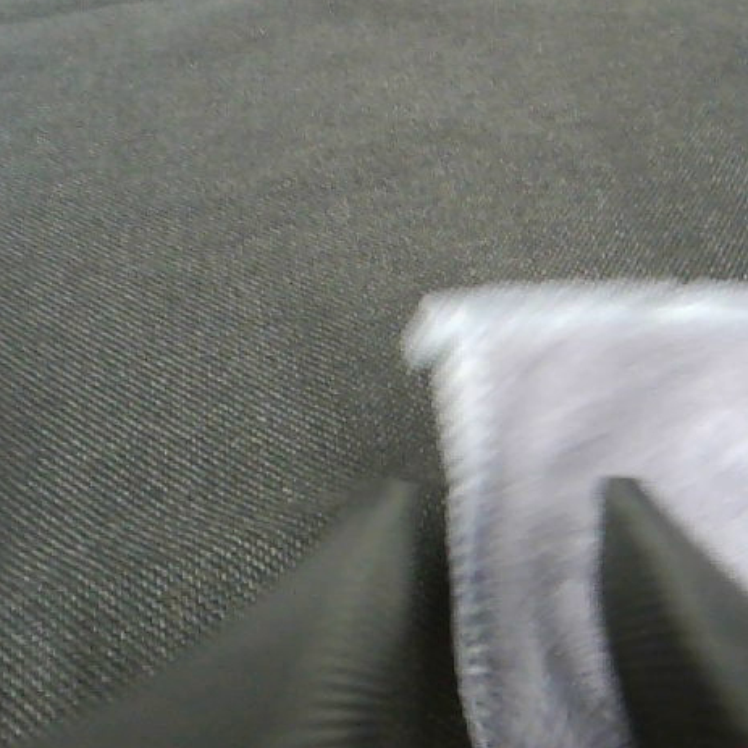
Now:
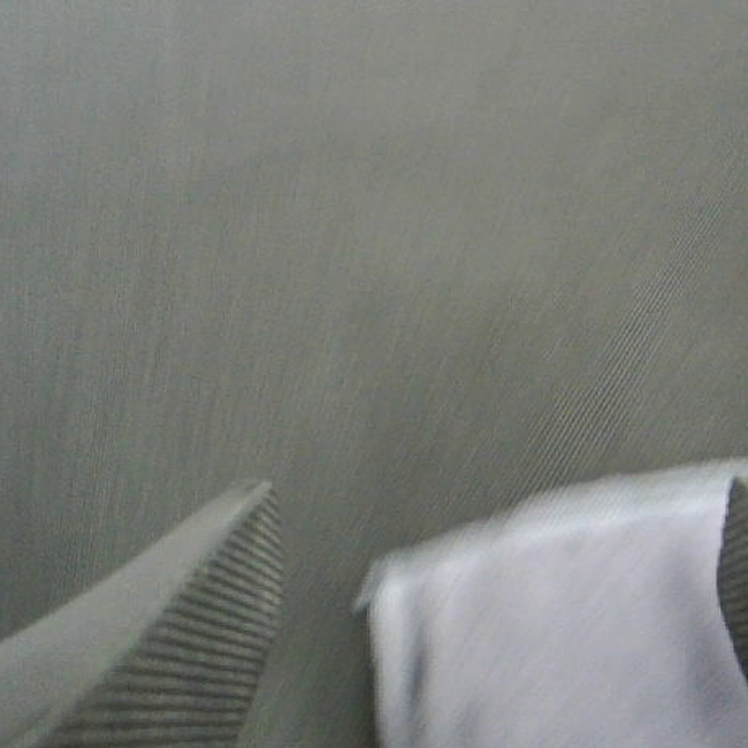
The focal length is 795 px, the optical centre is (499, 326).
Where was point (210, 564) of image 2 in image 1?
on the gripper
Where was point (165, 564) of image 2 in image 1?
on the gripper
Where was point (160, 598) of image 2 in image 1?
on the gripper
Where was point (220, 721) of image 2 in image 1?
on the gripper
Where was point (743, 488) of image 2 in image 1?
on the gripper
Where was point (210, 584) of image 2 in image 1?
on the gripper
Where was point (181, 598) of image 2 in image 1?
on the gripper
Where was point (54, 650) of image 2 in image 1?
on the gripper
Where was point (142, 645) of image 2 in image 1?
on the gripper
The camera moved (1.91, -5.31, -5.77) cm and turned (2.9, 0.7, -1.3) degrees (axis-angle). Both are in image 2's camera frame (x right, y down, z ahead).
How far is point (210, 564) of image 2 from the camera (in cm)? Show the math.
In image 1: it moves with the camera, so can't triangulate
Depth by eye ≈ 9.3 cm
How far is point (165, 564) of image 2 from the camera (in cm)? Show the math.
In image 1: it moves with the camera, so can't triangulate
Depth by eye ≈ 9.1 cm
